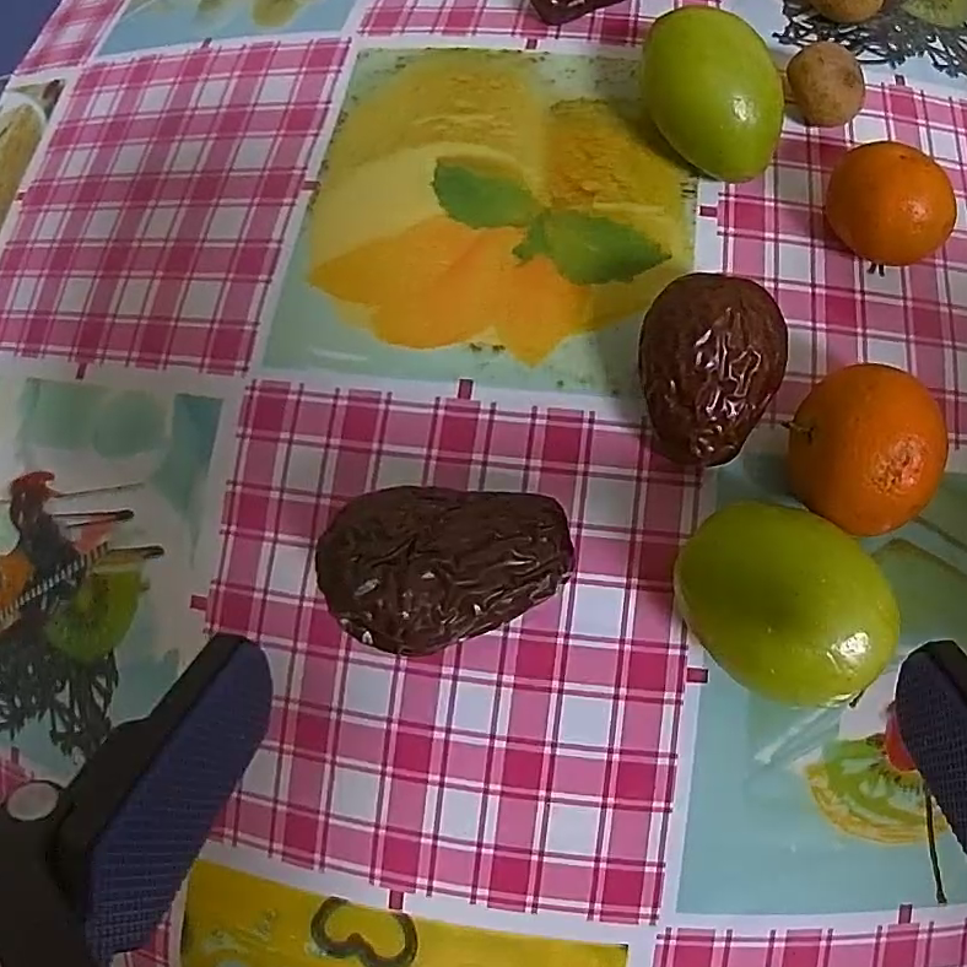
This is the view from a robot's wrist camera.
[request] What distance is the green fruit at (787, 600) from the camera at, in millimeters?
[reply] 140 mm from the camera.
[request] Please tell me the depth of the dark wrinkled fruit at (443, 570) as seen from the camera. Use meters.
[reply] 0.150 m.
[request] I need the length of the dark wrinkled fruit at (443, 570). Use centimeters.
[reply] close to 5.6 cm
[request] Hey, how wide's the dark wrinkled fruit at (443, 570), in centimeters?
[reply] 3.5 cm wide.
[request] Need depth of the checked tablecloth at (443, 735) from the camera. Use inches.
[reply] Close to 6.5 in.
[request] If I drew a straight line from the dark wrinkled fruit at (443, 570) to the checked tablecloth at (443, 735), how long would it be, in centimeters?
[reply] Around 4.6 cm.
